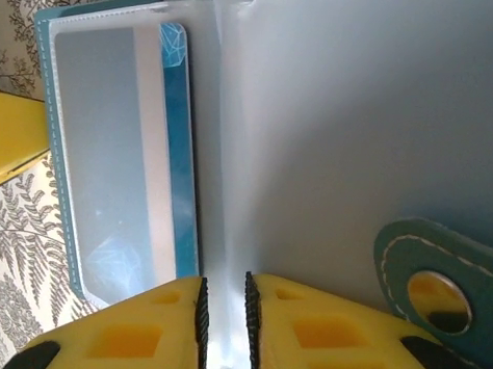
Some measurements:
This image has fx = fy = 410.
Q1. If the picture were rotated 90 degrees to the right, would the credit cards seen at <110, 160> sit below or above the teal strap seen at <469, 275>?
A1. Above.

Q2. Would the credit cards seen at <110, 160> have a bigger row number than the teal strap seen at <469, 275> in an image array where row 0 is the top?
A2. No.

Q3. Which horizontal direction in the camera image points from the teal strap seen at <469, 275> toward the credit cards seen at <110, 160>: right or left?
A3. Left.

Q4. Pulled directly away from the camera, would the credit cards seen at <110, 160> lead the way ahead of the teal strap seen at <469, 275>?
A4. Yes.

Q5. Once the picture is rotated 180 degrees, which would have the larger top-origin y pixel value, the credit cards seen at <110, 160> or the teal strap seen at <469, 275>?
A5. The credit cards.

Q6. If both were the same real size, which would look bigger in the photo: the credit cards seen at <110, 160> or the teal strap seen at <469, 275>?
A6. The teal strap.

